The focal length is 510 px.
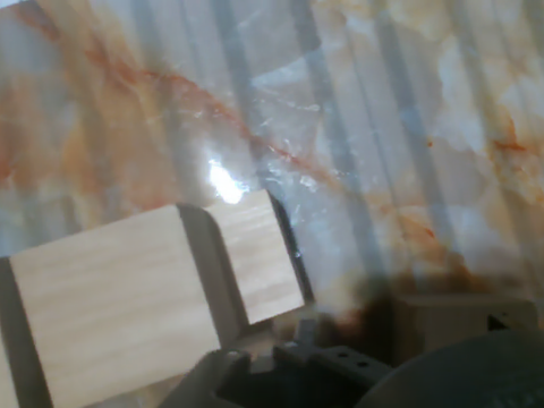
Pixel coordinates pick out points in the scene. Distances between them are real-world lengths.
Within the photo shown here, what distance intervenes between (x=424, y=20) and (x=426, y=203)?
0.358 feet

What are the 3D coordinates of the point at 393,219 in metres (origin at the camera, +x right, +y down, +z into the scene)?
(0.071, 0.009, 0.295)

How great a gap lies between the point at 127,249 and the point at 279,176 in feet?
0.43

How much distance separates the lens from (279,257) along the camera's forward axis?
24.0 centimetres

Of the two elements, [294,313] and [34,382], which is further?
[294,313]

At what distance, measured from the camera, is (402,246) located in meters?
0.29

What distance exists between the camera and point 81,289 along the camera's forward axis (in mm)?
186

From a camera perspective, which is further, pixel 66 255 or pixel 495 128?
pixel 495 128

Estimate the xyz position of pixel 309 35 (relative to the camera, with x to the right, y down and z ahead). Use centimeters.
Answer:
(2.3, -10.0, 30.4)

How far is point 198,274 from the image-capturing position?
0.18 metres

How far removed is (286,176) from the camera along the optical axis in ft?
0.98

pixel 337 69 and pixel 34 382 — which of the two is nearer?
pixel 34 382

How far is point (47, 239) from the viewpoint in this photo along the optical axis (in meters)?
0.31

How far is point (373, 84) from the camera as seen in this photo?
0.985ft

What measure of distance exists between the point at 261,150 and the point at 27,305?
6.08 inches

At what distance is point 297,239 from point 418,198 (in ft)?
0.25

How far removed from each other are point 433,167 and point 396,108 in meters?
0.04

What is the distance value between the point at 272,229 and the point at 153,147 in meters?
0.10

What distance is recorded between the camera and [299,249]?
0.974ft

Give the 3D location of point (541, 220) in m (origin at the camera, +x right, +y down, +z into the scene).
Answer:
(0.158, 0.010, 0.290)

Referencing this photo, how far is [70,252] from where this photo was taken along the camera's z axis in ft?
0.61
